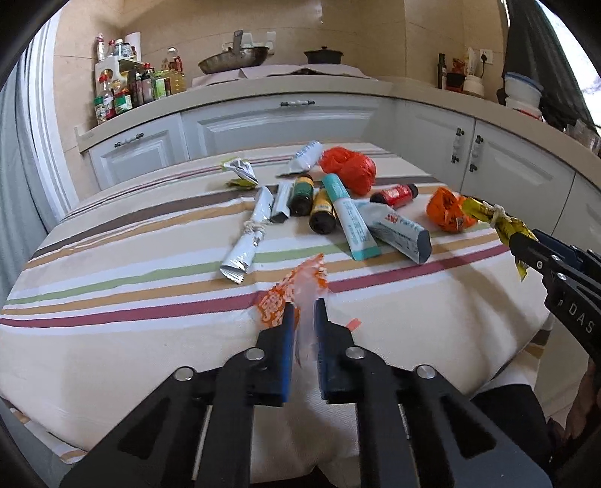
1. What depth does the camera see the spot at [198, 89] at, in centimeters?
approx. 53.2 centimeters
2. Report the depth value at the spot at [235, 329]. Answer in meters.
approx. 0.132 meters
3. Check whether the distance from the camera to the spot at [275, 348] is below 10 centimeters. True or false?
true
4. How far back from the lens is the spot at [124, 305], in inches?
approx. 5.6 inches
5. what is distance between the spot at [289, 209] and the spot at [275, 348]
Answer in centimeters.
approx. 16.3 centimeters
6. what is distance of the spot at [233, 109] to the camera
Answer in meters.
approx. 0.623 meters
